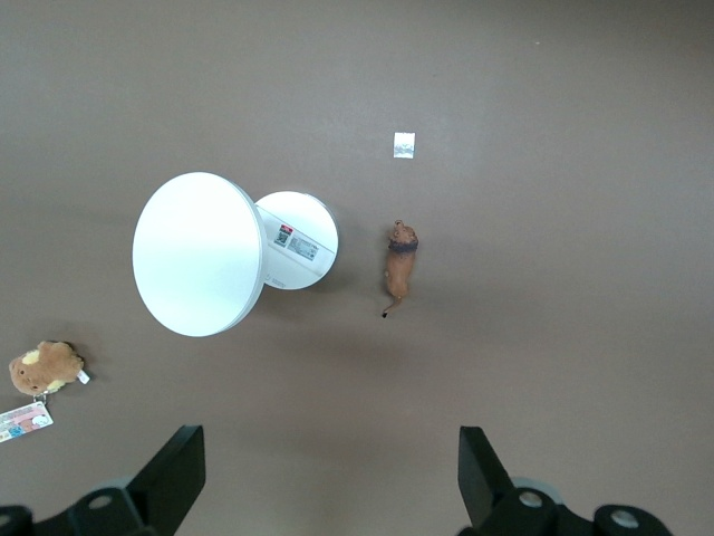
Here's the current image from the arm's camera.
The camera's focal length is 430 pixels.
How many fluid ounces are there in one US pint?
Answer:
16 US fluid ounces
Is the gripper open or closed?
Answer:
The gripper is open.
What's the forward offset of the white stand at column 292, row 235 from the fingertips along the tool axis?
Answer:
36.0 centimeters.
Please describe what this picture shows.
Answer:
The picture shows a white object made of two joined round parts, a small brown animal figure, a brown plush toy with a tag and a small pale label on a plain greyish-brown surface, with two black gripper fingers at the lower edge.
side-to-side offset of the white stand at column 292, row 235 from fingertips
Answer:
7.1 centimeters to the left.
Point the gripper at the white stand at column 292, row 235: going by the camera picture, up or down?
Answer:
Up.
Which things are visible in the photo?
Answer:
A white object with two round parts, a brown animal figure, a brown plush toy with a tag, a small pale label and two black gripper fingers are visible.
